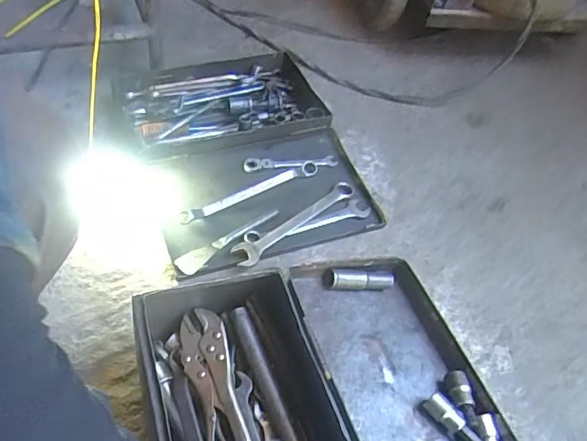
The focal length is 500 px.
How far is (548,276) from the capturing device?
76.9cm

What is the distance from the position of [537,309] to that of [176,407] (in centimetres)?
51.5

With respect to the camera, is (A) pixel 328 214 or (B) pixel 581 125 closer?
(A) pixel 328 214

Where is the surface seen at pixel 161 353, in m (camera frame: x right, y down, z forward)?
(-0.148, 0.149, 0.527)

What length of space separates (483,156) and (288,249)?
1.384 ft

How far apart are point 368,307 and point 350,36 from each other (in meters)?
0.722

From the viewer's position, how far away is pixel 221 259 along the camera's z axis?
2.254 ft

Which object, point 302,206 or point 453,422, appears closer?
point 453,422

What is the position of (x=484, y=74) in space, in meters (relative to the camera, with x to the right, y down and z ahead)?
(0.348, -0.267, 1.048)

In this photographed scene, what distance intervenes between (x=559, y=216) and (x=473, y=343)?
303 millimetres

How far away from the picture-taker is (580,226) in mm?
857

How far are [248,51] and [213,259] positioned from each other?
0.562 metres

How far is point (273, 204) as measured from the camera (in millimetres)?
765

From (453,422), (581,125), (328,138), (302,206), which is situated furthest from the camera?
(581,125)

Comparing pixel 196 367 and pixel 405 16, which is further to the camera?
pixel 405 16

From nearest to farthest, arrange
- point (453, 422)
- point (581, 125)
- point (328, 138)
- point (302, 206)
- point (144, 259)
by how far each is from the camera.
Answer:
point (453, 422) < point (144, 259) < point (302, 206) < point (328, 138) < point (581, 125)

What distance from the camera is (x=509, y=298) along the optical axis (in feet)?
2.399

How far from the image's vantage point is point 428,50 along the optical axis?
1.096 m

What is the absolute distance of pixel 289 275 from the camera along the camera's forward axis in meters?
0.526

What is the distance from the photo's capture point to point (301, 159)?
82.2 centimetres

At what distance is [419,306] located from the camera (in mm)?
575

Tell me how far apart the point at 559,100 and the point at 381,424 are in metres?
0.843

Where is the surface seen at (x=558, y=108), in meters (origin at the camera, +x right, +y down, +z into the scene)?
(0.485, -0.201, 1.060)
